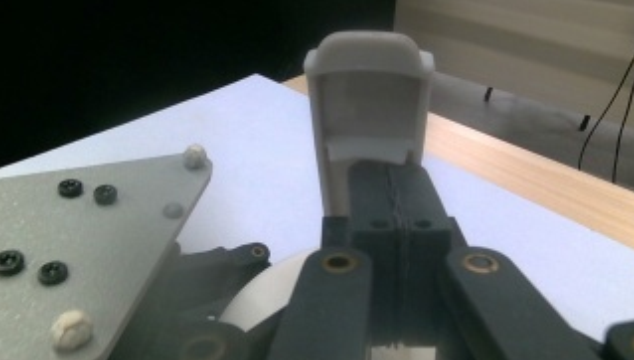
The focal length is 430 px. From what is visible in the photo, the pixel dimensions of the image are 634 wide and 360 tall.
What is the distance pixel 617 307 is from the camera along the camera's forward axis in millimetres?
242

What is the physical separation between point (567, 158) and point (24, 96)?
5.151 ft

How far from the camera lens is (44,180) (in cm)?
9.5

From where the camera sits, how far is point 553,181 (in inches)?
14.67

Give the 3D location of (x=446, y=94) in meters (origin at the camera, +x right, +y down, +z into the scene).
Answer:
(0.592, -0.391, 1.929)

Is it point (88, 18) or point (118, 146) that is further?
point (88, 18)

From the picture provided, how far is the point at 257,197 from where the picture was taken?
342mm

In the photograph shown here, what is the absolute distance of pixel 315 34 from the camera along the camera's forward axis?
104.6 centimetres

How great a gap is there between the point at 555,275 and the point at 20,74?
2.258ft

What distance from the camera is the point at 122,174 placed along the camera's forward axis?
0.102 metres

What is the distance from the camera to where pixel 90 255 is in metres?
0.083

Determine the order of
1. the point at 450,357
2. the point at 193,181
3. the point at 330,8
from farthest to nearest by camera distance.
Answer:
the point at 330,8, the point at 193,181, the point at 450,357

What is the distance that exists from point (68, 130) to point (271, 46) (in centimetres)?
44.2

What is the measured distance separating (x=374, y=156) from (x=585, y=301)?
20.6 centimetres

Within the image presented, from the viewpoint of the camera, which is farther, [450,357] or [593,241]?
[593,241]

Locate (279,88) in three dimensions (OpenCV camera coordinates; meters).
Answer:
(-0.042, -0.105, 0.497)

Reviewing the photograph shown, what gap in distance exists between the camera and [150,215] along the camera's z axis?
0.094 meters

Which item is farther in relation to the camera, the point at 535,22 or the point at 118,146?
the point at 535,22

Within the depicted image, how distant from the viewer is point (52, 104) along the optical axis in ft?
2.155

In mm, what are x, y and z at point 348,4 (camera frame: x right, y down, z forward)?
(84, -456, 1108)

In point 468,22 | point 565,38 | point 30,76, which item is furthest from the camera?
point 468,22

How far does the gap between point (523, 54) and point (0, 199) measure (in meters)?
1.453

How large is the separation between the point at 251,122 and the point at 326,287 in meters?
0.386
